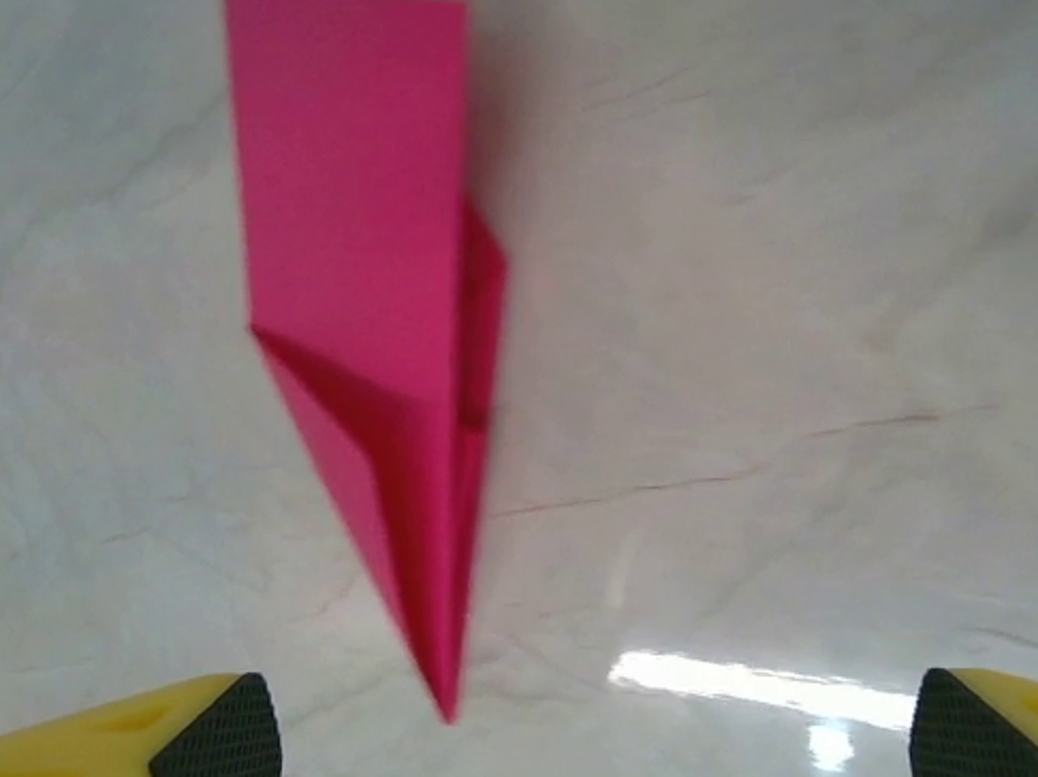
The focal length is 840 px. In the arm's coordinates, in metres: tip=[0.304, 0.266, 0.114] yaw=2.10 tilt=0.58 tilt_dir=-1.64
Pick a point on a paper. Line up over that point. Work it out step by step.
Paper: at (372, 265)
Spot straight below the gripper: (814, 498)
Error right in the image ≈ -0.106 m
Error up in the image ≈ 0.051 m
Image right, in the arm's axes = (cos(yaw), sin(yaw)) = (cos(2.10), sin(2.10)) = (-0.505, 0.863)
Image up, in the arm's axes = (-sin(yaw), cos(yaw)) = (-0.863, -0.505)
Move = error right × image right + error up × image up = -0.106 × (-0.505, 0.863) + 0.051 × (-0.863, -0.505) = (0.010, -0.117) m
New position = tip + move = (0.304, 0.266) + (0.010, -0.117) = (0.314, 0.149) m
Length of the move = √(0.010² + (-0.117)²) = 0.117 m
Lined up before the move (within 0.02 m)? 0.117 ≥ 0.02, so no
